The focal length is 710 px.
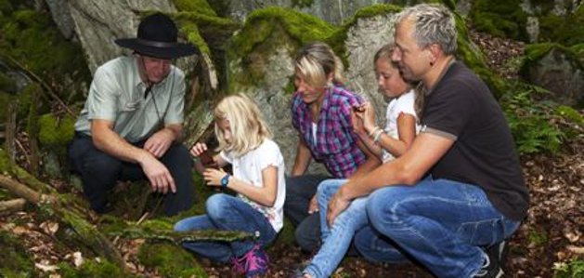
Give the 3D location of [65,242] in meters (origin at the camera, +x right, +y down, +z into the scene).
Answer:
(-1.68, 0.76, 5.24)

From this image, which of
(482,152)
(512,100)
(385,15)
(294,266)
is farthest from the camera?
(512,100)

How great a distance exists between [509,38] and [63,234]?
43.4ft

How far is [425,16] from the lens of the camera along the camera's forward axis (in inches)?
202

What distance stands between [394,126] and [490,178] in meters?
1.03

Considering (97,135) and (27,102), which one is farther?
(27,102)

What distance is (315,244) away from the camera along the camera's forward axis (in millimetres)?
6316

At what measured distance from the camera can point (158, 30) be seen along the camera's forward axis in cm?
685

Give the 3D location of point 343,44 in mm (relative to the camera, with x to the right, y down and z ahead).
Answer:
(584, -1063, 7945)

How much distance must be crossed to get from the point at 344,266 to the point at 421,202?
1.26 m

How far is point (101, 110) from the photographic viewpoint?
6922mm

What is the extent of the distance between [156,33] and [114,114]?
0.91m

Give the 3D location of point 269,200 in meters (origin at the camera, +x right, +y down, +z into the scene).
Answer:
(-0.19, 0.51, 5.88)

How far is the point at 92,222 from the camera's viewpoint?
19.4 feet

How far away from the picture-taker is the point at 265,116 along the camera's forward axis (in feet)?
26.0

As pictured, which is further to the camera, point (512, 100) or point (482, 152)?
point (512, 100)

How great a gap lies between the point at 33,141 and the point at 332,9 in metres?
4.57

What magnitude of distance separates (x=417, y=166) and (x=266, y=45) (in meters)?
3.43

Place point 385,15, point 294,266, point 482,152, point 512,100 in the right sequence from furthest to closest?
point 512,100 > point 385,15 > point 294,266 > point 482,152

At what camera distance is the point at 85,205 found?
6.61 meters

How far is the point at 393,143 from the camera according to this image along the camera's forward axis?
18.6 feet

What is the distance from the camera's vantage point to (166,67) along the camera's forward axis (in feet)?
23.0

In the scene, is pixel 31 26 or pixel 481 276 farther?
pixel 31 26
